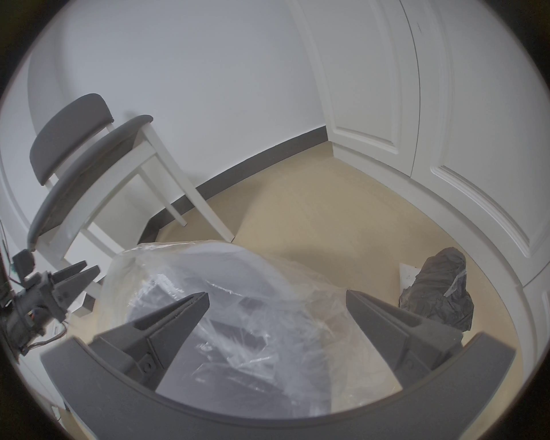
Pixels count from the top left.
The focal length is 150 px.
Q: What distance is the spot at pixel 371,184 from the camera at?
A: About 45.5 cm from the camera.
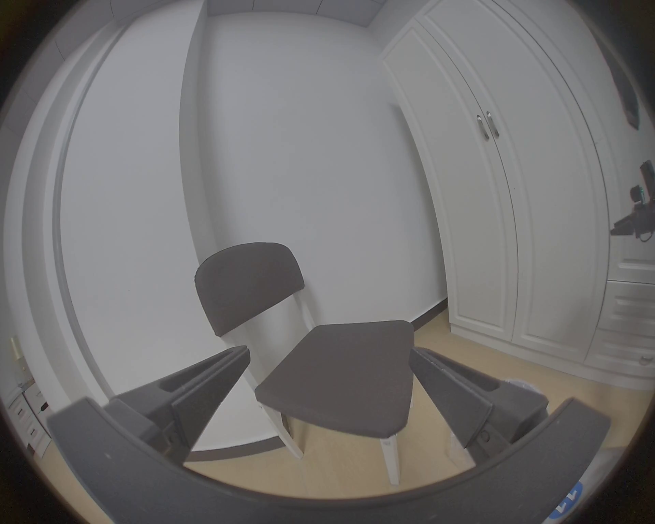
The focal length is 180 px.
Q: What distance is the spot at pixel 243,115 from the camera at?
A: About 66.6 cm from the camera.
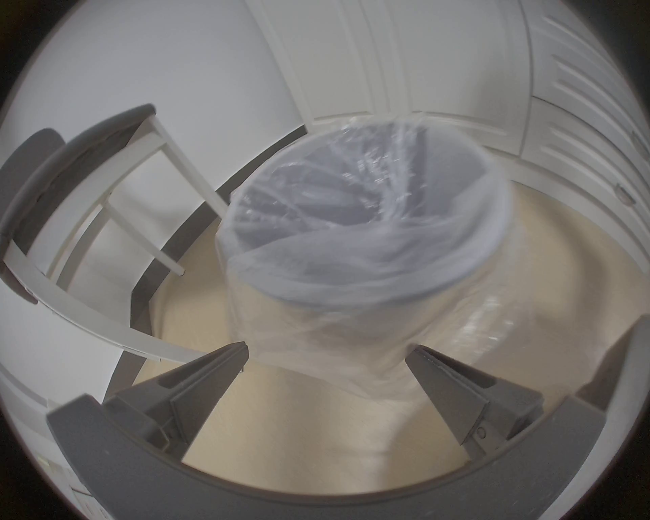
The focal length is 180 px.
Q: What distance is the spot at pixel 203,224 from the camera at?
A: About 68.5 cm from the camera.
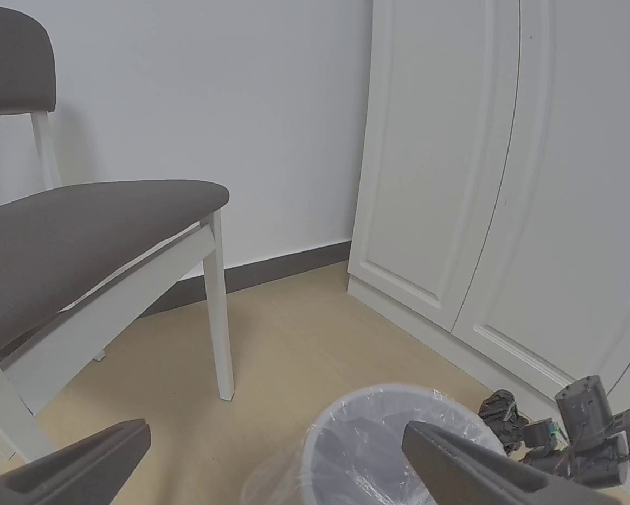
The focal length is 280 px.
Q: What distance is the spot at pixel 43,415 from the camera at?
A: About 36.3 cm from the camera.
